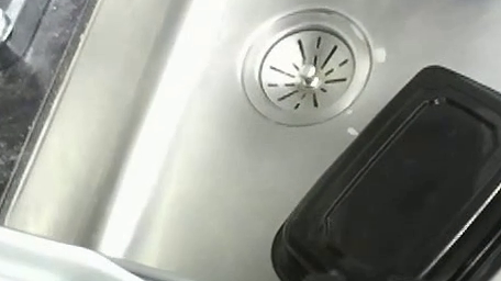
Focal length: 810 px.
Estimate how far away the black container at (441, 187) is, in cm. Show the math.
Real size ≈ 14.9 cm
Edges: (350, 147), (495, 270)
Size in the image = √((495 − 350)² + (270 − 147)²) = 190 px
Depth = focal length × real size ÷ size in the image = 810 × 14.9 ÷ 190 = 63.5 cm
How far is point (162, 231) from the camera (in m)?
0.72
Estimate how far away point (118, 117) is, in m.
0.69
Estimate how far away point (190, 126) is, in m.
0.74
